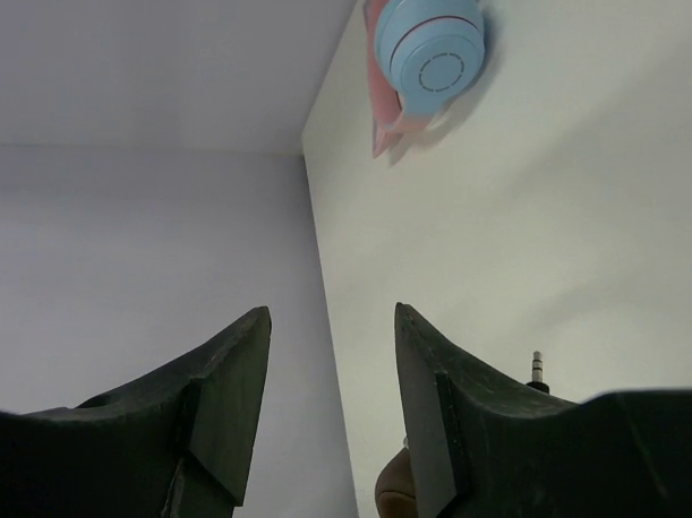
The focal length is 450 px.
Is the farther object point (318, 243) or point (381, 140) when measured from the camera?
point (318, 243)

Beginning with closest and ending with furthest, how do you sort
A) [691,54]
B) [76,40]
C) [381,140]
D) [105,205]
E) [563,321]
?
[691,54], [563,321], [381,140], [76,40], [105,205]

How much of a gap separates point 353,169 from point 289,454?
430mm

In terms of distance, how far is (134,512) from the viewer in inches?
2.40

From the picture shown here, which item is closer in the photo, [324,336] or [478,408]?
[478,408]

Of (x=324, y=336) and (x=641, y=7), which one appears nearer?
(x=641, y=7)

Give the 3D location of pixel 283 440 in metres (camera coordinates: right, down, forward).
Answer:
(-0.094, 0.275, 0.675)

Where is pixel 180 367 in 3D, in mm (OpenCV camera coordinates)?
(-35, 23, 94)

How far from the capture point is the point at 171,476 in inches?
2.64

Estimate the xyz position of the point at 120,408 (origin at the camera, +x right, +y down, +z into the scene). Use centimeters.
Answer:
(-3.5, 2.3, 6.8)

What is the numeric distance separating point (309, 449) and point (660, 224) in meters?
0.597

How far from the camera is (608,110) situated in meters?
0.240

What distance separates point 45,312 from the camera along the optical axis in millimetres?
640

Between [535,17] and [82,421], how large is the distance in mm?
332

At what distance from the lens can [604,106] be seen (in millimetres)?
243

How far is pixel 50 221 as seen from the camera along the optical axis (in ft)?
2.252

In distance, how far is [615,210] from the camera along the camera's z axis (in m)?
0.238

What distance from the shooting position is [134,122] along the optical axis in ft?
2.304

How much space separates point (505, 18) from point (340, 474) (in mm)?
633

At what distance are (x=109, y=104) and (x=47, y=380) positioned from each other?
1.327 feet

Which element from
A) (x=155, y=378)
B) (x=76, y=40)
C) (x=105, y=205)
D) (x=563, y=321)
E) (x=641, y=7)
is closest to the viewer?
(x=155, y=378)

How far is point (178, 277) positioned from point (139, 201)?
147 millimetres

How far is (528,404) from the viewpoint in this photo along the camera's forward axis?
0.228 ft
